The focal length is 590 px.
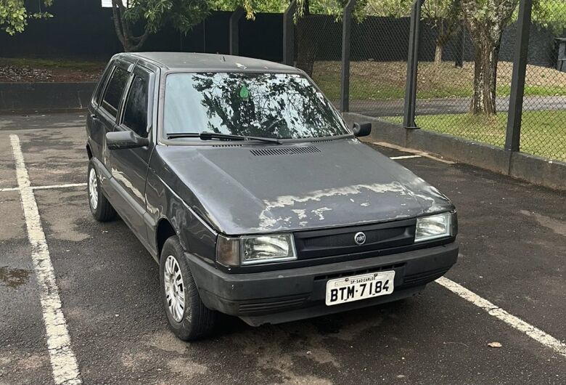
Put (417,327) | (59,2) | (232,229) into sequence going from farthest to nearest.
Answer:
(59,2)
(417,327)
(232,229)

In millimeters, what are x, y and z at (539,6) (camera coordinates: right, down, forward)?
(4682, -3384, 10852)

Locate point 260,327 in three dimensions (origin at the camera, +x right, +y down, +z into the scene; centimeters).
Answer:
(-14, 87, 386)

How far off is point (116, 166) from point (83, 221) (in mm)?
1411

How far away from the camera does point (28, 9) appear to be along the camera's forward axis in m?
16.6

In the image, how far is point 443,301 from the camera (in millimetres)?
4273

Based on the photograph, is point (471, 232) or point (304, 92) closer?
point (304, 92)

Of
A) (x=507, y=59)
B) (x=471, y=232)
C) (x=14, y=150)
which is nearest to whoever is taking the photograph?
(x=471, y=232)

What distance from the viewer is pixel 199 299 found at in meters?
3.46

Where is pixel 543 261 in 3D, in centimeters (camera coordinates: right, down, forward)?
(222, 59, 508)

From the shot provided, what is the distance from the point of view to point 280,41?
61.9 feet

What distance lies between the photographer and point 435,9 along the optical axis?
13953 millimetres

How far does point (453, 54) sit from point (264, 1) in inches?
248

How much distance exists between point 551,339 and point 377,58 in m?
12.0

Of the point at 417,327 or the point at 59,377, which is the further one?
the point at 417,327

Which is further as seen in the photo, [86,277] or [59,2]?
[59,2]

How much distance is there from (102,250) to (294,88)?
2205 millimetres

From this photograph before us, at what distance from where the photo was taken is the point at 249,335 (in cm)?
375

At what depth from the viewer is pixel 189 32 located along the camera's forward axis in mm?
17969

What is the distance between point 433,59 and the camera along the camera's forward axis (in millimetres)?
17156

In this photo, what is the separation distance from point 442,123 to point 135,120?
8.51 m

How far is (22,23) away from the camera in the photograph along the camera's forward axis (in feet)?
49.0

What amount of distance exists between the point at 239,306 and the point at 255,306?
3.4 inches
